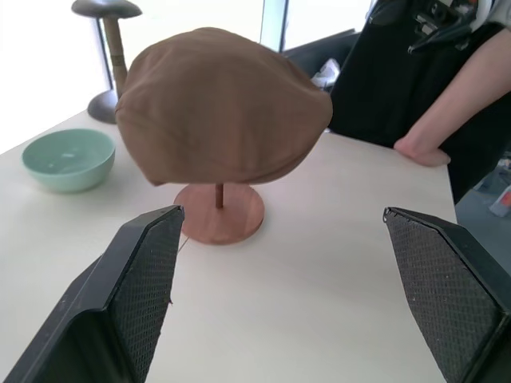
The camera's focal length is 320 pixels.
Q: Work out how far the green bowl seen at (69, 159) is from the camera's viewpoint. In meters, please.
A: I'd say 0.517 m.
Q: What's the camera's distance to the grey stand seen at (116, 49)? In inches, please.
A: I'd estimate 24.9 in.
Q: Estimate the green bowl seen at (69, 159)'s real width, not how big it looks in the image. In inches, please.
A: Close to 5.0 in.
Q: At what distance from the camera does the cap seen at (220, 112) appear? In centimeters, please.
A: The cap seen at (220, 112) sits about 29.2 cm away.
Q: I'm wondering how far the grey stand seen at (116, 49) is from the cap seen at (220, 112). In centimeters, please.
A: I get 47.7 cm.
